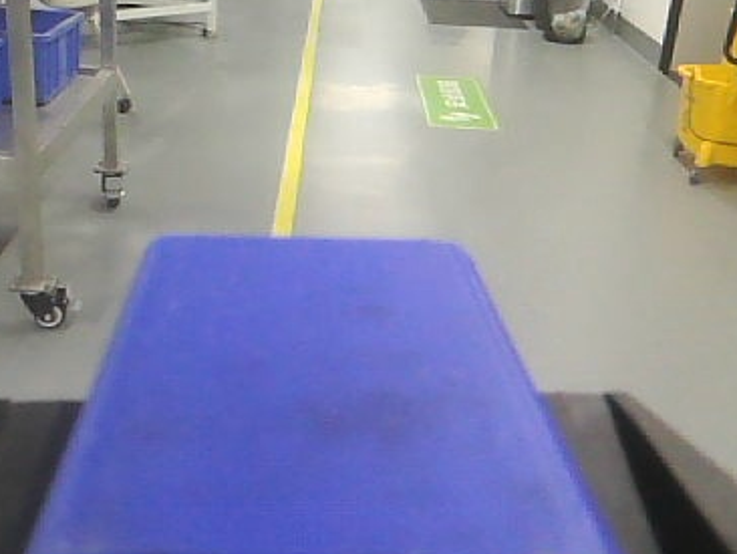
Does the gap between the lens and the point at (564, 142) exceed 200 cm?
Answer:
yep
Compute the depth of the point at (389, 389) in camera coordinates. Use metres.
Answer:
I'd estimate 0.090 m.
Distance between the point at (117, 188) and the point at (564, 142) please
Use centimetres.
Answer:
159.3 cm
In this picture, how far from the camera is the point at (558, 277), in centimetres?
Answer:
Around 251.7 cm.
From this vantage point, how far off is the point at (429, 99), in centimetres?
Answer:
386.1 cm, roughly.
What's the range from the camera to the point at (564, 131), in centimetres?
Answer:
It's 357.8 cm away.
